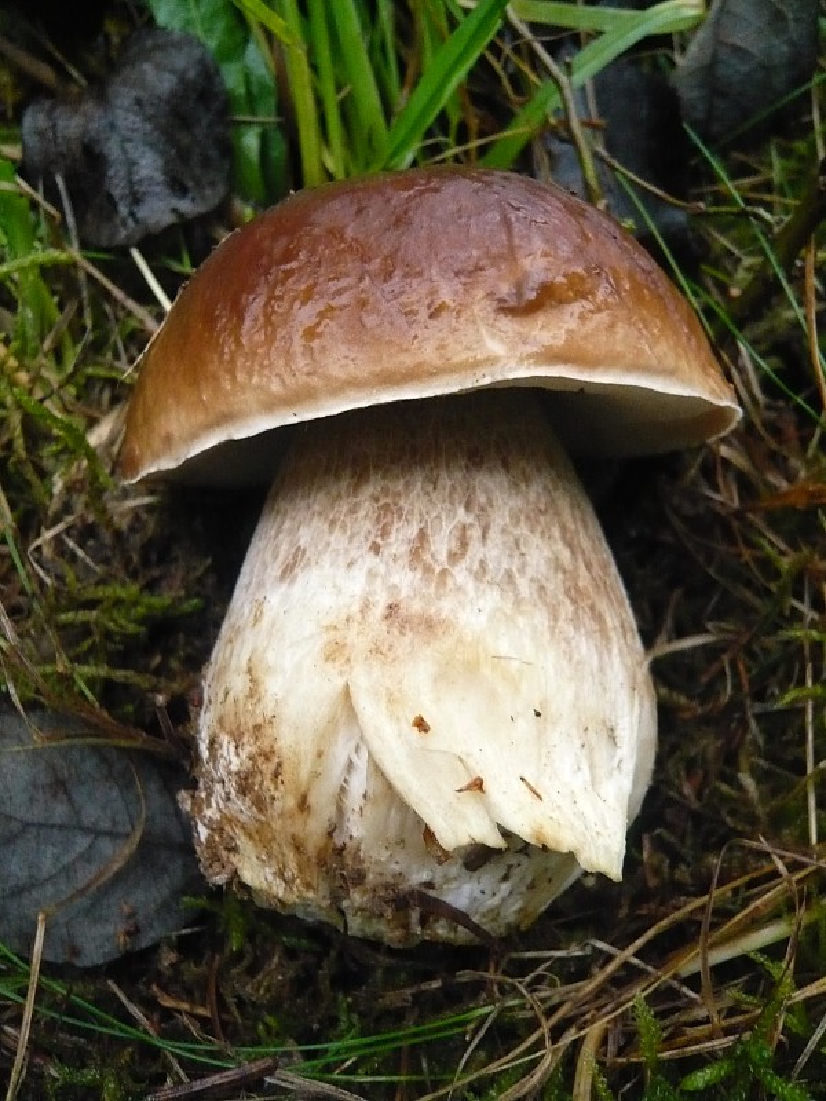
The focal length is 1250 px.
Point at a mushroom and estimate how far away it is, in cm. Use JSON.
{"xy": [423, 542], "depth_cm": 21.0}
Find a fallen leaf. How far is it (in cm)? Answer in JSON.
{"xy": [135, 141], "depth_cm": 24.9}
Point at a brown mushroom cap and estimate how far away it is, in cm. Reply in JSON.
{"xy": [423, 322], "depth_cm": 18.5}
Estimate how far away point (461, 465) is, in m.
0.218
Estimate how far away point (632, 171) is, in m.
0.263
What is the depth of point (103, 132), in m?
0.249
